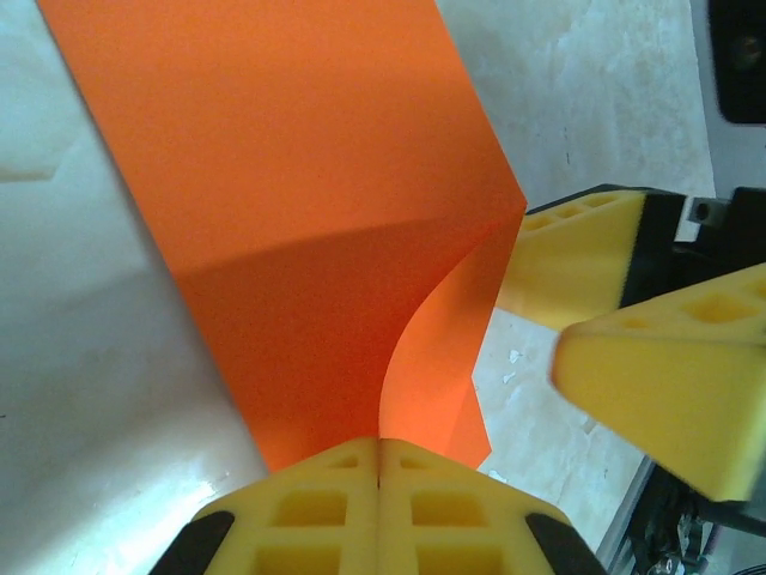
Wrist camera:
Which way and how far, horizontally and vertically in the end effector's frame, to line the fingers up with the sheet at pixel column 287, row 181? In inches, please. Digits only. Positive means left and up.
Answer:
1.0, 1.7
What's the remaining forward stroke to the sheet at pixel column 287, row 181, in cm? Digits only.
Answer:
5.6
